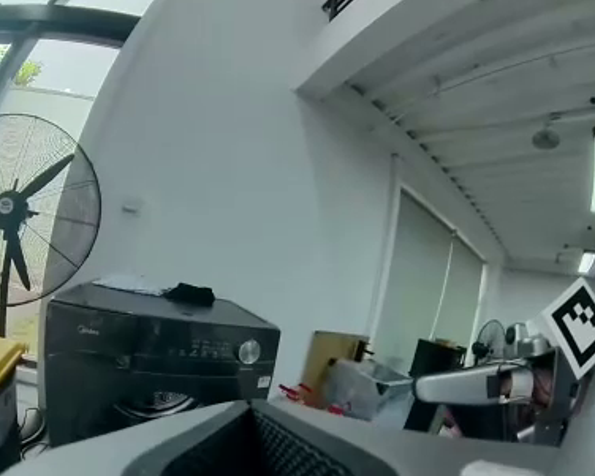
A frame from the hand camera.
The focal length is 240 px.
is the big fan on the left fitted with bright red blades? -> no, its blades are black
From the camera, how far is the washing machine at [160, 362]? Give it in inches. Round it. Tell me briefly. -> The washing machine at [160, 362] sits about 17 inches away.
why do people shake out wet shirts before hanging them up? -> to cut down on wrinkles
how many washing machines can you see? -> there is one washing machine.
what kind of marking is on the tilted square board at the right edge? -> a black and white blocky tag pattern
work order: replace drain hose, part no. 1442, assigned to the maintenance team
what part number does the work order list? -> the work order lists part no. 1442.
